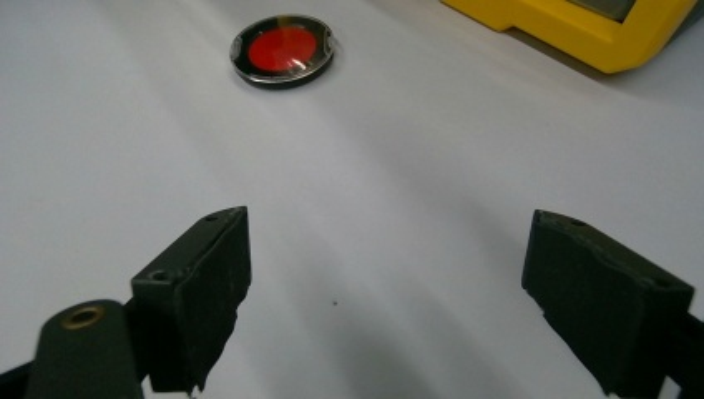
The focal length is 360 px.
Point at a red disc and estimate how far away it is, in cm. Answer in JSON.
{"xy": [283, 49], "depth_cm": 21.2}
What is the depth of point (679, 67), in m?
0.191
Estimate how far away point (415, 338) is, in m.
0.129
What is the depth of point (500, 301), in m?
0.134
